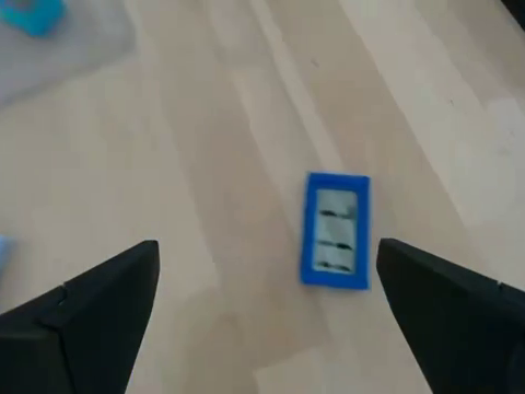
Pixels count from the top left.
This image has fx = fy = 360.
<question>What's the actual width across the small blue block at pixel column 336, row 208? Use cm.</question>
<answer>3.6</answer>
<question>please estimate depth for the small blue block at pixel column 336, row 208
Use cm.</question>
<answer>20.2</answer>
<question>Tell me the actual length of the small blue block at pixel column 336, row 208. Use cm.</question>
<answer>6.3</answer>
